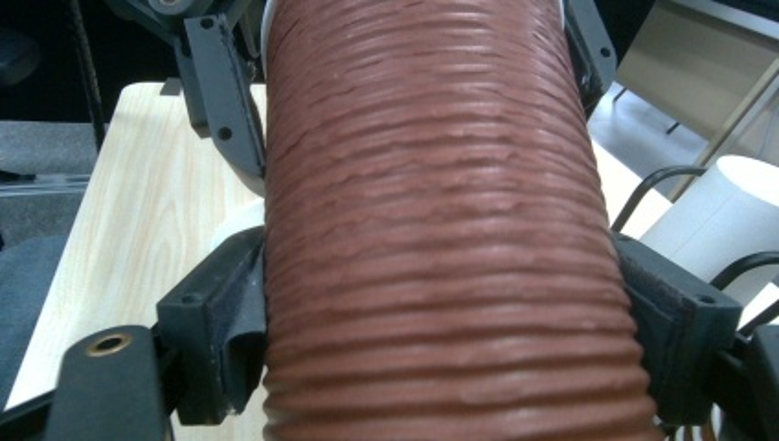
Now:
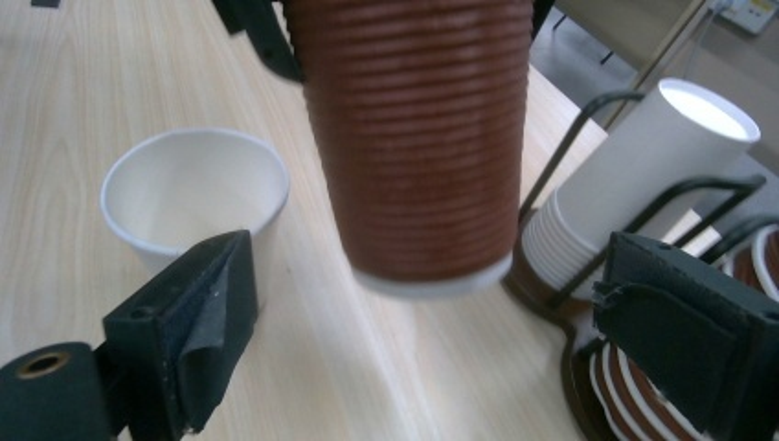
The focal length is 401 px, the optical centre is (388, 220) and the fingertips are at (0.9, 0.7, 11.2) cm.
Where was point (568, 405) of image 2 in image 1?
out of view
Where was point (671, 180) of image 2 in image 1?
[740, 255]
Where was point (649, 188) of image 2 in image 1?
[717, 260]
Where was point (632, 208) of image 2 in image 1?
[704, 278]
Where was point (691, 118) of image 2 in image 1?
[752, 193]
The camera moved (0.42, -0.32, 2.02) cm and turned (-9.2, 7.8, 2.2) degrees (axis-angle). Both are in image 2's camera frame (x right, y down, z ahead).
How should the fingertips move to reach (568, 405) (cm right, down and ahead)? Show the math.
Match in image 1: out of view, so can't triangulate
Depth by eye ≈ 24.0 cm
Right of the camera ≈ 10.9 cm
Down from the camera ≈ 11.2 cm
From the fingertips = (right, down, depth) − fingertips = (10.9, 11.2, 24.0) − (0.9, 0.7, 11.2) = (10.0, 10.5, 12.8) cm
Between the fingers? no
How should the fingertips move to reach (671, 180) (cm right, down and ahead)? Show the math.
Match in image 1: (740, 255)
Lens distortion: small
Without the rotation = (740, 255) rotated by (9.2, -7.8, -2.2) degrees = (653, 179)
Parallax in x = 653 − 671 = -18 px
Pixels from centre = 653 − 388 = 265 px
Depth = (focal length × move right − pixels from centre × move ahead) / parallax = (401 × 0.42 − 265 × 2.02) / (-18) = (168.42 − 535.3) / (-18) = -366.88 / (-18) = 20.4 cm
Right of the camera ≈ 14.6 cm
Down from the camera ≈ -2.0 cm
From the fingertips = (right, down, depth) − fingertips = (14.6, -2.0, 20.4) − (0.9, 0.7, 11.2) = (13.7, -2.7, 9.2) cm
Between the fingers? no
